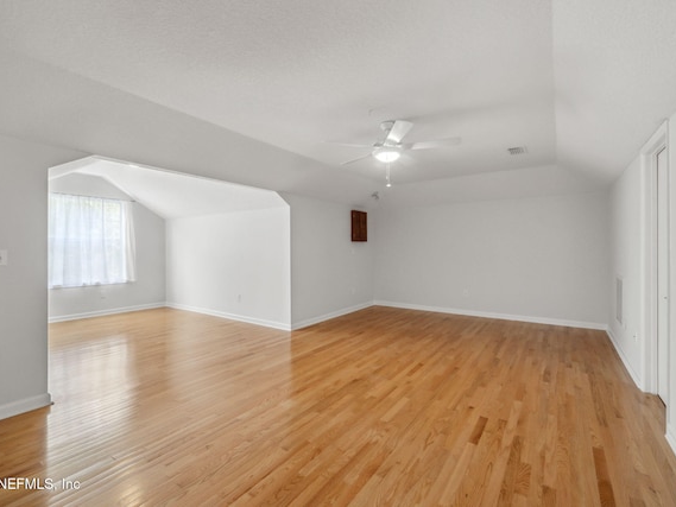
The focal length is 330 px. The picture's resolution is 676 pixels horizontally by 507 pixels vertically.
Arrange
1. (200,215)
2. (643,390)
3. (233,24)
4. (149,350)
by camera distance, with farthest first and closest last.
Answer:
(200,215) > (149,350) > (643,390) > (233,24)

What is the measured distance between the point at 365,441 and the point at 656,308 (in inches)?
111

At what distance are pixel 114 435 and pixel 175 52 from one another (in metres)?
2.60

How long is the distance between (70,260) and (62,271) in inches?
9.2

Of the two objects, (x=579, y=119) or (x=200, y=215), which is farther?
(x=200, y=215)

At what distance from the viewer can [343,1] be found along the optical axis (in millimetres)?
1543

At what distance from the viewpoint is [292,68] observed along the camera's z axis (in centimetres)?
212

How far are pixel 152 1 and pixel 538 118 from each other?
307 cm

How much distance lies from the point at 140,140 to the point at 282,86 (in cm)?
167

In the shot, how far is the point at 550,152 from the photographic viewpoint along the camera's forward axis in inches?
162

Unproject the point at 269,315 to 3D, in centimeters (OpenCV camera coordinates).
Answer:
(-119, 106, 559)

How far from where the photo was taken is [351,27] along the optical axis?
68.3 inches

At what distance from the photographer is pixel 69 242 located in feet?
19.4

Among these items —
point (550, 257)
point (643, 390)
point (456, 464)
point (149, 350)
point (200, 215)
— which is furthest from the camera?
point (200, 215)

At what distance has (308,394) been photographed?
297 centimetres

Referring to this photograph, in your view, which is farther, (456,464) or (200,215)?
(200,215)

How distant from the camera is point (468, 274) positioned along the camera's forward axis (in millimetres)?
6418

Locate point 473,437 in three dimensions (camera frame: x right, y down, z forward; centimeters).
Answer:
(94, 128, 232)

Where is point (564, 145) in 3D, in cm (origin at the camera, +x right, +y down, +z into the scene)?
(252, -120, 373)

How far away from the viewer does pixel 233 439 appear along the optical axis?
227cm

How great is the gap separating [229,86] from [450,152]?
9.17 feet

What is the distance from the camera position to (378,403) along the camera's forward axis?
2.83m
